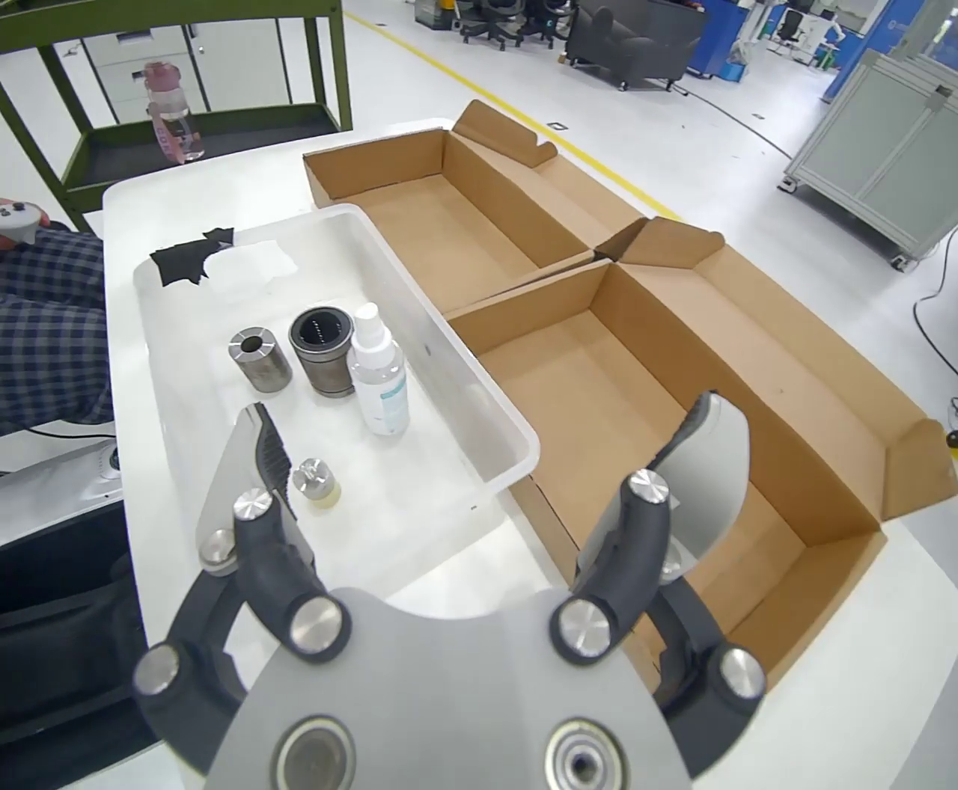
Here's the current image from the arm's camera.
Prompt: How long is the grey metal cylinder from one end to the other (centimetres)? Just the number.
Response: 6.1

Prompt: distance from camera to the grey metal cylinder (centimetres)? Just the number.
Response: 29.6

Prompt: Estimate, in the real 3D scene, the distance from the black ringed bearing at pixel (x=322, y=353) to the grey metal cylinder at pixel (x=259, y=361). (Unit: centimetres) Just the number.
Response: 6.3

